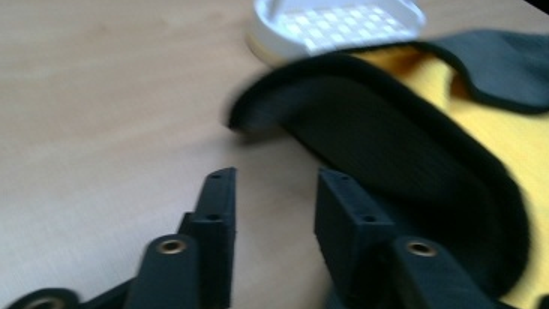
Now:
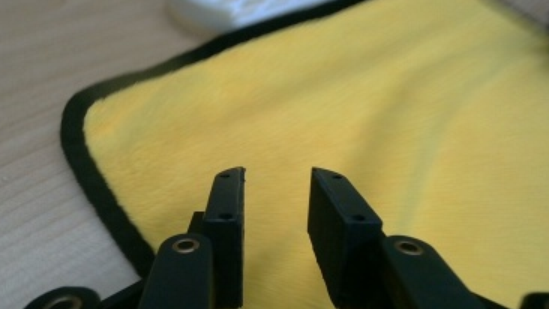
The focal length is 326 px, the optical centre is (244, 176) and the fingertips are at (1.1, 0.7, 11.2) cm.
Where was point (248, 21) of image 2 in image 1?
[320, 52]
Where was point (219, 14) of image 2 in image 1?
[295, 45]
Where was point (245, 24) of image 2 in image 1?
[315, 56]
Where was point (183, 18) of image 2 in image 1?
[260, 48]
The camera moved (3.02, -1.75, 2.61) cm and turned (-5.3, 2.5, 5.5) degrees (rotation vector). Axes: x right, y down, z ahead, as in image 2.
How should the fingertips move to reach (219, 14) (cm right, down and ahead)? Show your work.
Same point in image 1: (295, 45)
Lens distortion: small
Corrected for the turn = (295, 45) rotated by (5.3, -2.5, -5.5) degrees = (268, 5)
Parallax in x = 268 - 219 = 49 px
Pixels from centre = 268 - 244 = 24 px
Depth = (focal length * move right - pixels from centre * move ahead) / parallax = (326 * 3.02 - 24 * 2.61) / 49 = (984.52 - 62.64) / 49 = 921.88 / 49 = 18.8 cm
Right of the camera = (x - centre x) * depth / focal length = (219 - 244) * 18.8 / 326 = -1.4 cm
Down from the camera = (y - centre y) * depth / focal length = (14 - 176) * 18.8 / 326 = -9.3 cm
From the fingertips = (right, down, depth) - fingertips = (-1.4, -9.3, 18.8) - (1.1, 0.7, 11.2) = (-2.5, -10.0, 7.6) cm
Between the fingers? no
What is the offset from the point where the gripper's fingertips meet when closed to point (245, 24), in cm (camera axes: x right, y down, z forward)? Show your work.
Same point in image 1: (315, 56)
Lens distortion: small
Corrected for the turn = (315, 56) rotated by (5.3, -2.5, -5.5) degrees = (289, 16)
Parallax in x = 289 - 245 = 44 px
Pixels from centre = 289 - 244 = 45 px
Depth = (focal length * move right - pixels from centre * move ahead) / parallax = (326 * 3.02 - 45 * 2.61) / 44 = (984.52 - 117.45) / 44 = 867.07 / 44 = 19.7 cm
Right of the camera = (x - centre x) * depth / focal length = (245 - 244) * 19.7 / 326 = 0.1 cm
Down from the camera = (y - centre y) * depth / focal length = (24 - 176) * 19.7 / 326 = -9.2 cm
From the fingertips = (right, down, depth) - fingertips = (0.1, -9.2, 19.7) - (1.1, 0.7, 11.2) = (-1.0, -9.9, 8.5) cm
Between the fingers? no
